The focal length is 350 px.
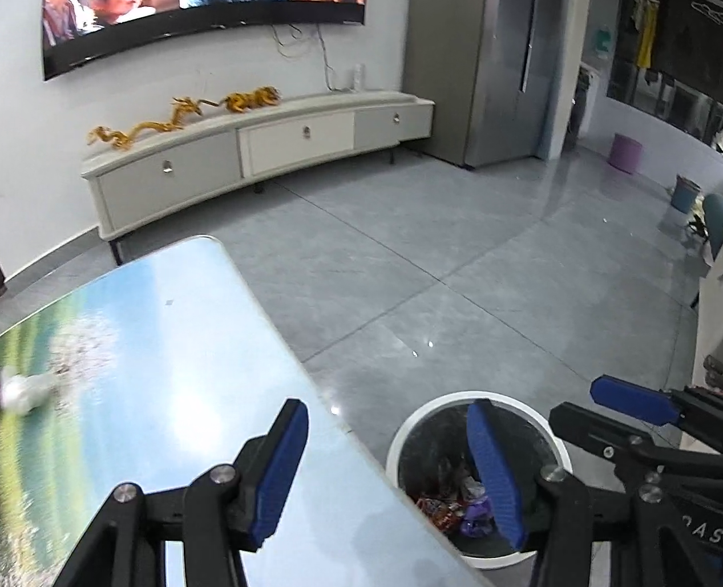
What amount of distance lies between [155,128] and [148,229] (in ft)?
1.460

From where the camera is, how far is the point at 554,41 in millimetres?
1678

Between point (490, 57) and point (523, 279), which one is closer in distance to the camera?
point (523, 279)

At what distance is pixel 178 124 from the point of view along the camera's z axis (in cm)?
119.3

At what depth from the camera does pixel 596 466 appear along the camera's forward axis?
23.05 inches

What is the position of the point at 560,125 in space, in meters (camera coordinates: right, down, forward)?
(1.511, -1.348, 2.189)

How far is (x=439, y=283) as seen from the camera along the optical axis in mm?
1077

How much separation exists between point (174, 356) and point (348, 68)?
1937 mm

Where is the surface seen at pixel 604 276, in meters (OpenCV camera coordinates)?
(0.961, -0.080, 1.156)

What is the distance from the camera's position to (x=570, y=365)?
2.674 feet

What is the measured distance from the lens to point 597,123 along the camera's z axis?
2831mm

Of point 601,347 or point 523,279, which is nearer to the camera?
point 601,347

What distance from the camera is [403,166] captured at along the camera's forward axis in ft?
6.187

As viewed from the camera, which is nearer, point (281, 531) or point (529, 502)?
point (529, 502)

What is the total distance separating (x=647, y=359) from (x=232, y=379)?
1164 mm

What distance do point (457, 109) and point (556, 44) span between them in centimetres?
106.6

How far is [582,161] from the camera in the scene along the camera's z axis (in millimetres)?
2558

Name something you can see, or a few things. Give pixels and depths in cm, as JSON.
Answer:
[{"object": "bin", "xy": [422, 432], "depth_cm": 44.0}]
